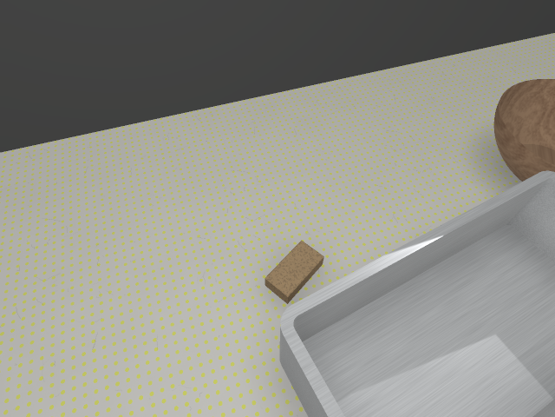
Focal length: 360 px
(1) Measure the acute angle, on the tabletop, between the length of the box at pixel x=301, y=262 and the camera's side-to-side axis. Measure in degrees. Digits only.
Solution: 49
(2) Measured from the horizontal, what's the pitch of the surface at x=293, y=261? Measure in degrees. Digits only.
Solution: 0
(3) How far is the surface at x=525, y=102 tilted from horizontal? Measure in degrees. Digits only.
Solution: 63
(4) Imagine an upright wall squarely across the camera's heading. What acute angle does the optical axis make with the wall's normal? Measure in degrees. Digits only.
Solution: 54
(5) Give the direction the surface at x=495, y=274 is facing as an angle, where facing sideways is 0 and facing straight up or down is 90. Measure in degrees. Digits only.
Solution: 90
